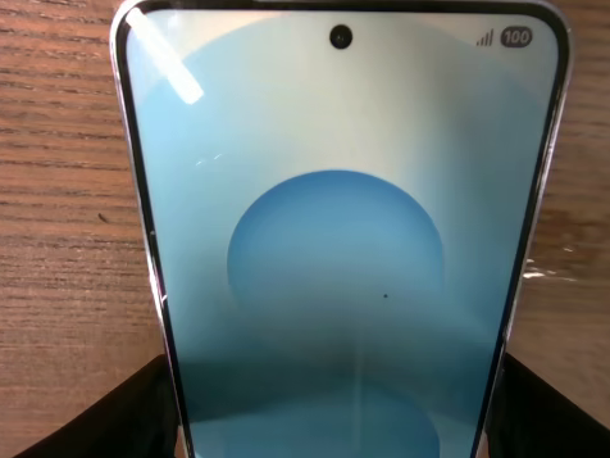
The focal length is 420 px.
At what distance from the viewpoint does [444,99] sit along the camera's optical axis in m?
0.07

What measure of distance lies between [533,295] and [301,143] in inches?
2.78

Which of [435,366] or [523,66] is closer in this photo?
[523,66]

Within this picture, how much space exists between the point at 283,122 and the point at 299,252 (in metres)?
0.02

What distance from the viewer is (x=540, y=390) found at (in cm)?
7.1

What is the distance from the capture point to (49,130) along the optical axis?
80 mm

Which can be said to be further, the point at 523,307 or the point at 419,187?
the point at 523,307

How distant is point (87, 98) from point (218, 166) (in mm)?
28

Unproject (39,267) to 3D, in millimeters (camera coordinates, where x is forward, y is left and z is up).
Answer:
(94, 58, -8)

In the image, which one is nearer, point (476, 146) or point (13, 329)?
point (476, 146)

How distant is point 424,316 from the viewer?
0.270 feet

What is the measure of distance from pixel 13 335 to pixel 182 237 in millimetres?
59

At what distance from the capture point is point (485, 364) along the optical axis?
8.6 cm

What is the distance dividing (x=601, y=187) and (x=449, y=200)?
0.04m

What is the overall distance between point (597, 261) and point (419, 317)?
49mm

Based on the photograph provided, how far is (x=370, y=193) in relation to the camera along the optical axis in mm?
74

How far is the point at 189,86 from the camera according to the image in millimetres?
69

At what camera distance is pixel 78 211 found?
3.47 inches

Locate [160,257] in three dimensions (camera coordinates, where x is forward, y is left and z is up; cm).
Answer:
(8.0, 2.7, -0.5)

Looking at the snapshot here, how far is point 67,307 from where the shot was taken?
0.10 m

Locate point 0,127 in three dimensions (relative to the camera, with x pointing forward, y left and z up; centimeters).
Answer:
(8.0, 5.6, 1.9)
